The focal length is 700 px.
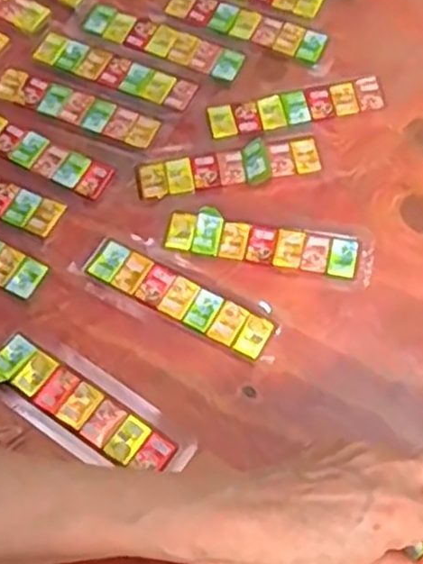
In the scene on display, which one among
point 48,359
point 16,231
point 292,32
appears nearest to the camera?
point 48,359

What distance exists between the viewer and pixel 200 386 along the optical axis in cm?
41.1

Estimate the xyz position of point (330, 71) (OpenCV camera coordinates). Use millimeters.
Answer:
(84, -147, 505)

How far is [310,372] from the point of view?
0.411m

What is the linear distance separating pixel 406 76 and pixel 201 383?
0.866 ft

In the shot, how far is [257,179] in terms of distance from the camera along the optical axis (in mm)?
465

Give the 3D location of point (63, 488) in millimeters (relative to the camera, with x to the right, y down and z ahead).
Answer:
(-66, 94, 315)

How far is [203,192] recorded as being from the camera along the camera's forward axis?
463 mm

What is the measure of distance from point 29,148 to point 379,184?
233 mm

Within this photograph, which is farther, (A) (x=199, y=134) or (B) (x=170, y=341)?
(A) (x=199, y=134)

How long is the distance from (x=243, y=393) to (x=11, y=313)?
151mm

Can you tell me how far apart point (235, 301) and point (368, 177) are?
0.127 metres

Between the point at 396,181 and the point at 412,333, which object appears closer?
the point at 412,333

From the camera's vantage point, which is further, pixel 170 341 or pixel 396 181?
pixel 396 181

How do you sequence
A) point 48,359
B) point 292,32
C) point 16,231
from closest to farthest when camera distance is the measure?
point 48,359 → point 16,231 → point 292,32

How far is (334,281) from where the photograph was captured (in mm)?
433

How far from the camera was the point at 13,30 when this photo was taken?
0.531 meters

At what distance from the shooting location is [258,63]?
1.681 ft

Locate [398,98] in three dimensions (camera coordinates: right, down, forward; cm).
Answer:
(12.9, -12.5, 49.1)

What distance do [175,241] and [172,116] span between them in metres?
0.095

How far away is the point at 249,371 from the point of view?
412 millimetres

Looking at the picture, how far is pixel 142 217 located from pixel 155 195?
1.8 centimetres

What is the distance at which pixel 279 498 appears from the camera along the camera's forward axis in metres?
0.318
